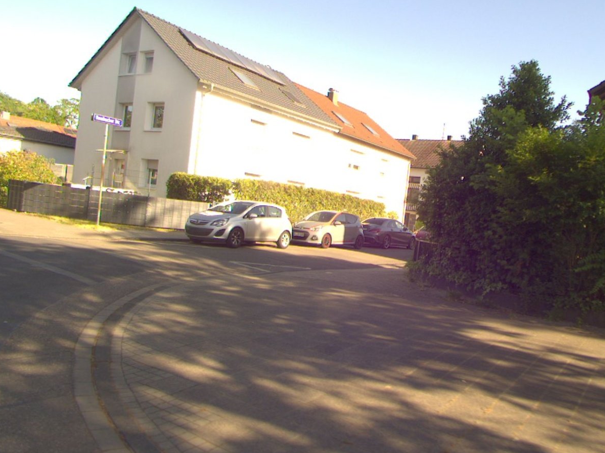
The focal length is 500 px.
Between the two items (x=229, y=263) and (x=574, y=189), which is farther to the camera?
(x=229, y=263)

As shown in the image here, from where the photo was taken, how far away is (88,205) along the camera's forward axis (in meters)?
18.2

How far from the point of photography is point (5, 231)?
13980 mm

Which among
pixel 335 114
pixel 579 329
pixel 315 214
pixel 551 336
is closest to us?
pixel 551 336

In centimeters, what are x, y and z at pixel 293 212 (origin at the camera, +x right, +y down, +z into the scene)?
(-34, -64, 2318)

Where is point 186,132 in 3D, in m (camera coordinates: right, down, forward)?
(-5.38, -4.31, 24.81)

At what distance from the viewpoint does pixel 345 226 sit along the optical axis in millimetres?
20436

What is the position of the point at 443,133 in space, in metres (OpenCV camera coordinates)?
(15.33, -9.78, 53.17)

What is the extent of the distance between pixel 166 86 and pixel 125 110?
3.89 meters

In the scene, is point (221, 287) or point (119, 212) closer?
point (221, 287)

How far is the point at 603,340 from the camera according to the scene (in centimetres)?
658

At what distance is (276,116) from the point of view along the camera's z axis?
2862cm

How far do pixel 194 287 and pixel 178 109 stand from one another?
59.0ft

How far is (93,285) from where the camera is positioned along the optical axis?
7991mm

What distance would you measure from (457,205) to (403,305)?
2.51 m

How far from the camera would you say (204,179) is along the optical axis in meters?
21.8

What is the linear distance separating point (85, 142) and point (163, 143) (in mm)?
6807

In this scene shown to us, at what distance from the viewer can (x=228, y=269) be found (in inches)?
452

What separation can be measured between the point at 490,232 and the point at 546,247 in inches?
41.4

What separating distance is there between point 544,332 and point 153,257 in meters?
8.36

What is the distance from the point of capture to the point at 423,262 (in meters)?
11.1

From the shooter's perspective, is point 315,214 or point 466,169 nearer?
point 466,169

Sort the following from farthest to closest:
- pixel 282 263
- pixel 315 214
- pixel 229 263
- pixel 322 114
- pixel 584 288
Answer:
pixel 322 114 → pixel 315 214 → pixel 282 263 → pixel 229 263 → pixel 584 288
